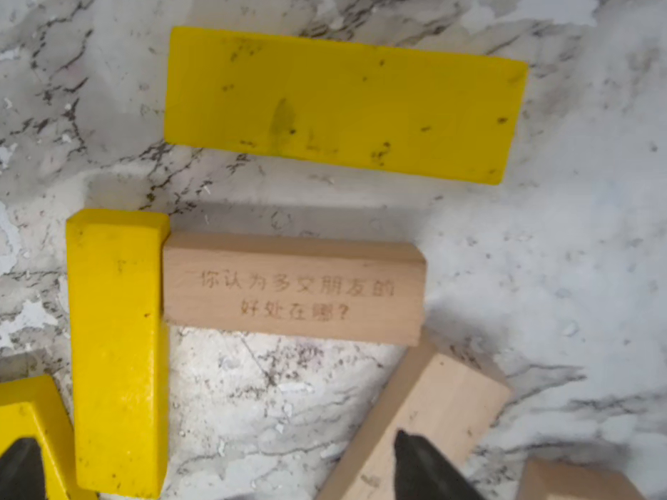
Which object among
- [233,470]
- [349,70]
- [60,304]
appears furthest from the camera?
[233,470]

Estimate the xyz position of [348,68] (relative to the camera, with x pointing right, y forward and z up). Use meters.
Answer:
(0.003, 0.125, 0.044)

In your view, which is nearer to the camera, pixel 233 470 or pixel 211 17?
pixel 211 17

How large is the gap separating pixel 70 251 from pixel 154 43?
6.4cm

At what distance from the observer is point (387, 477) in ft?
0.544

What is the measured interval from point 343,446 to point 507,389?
0.056m

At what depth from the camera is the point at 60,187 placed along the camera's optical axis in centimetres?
14.0

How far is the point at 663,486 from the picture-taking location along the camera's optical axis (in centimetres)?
19.2

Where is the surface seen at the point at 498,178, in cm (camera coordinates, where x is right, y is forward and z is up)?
(4.0, 13.9, 1.8)

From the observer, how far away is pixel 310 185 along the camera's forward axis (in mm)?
149

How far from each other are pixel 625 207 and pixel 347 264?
79 mm

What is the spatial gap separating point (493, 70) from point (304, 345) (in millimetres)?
94

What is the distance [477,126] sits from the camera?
0.134 meters

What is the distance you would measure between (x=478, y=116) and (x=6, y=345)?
6.62 inches

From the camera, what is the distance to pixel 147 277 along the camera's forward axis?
13.7 centimetres

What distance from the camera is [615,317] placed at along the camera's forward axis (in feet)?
0.562

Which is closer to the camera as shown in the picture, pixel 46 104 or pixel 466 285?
pixel 46 104

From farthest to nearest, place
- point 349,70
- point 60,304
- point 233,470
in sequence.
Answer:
point 233,470 → point 60,304 → point 349,70

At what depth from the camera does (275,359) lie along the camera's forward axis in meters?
0.167

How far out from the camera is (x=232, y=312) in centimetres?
14.4

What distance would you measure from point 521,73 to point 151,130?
0.329 feet

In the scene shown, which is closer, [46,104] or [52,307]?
[46,104]

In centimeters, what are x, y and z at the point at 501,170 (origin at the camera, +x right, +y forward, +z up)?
(4.1, 13.8, 2.0)
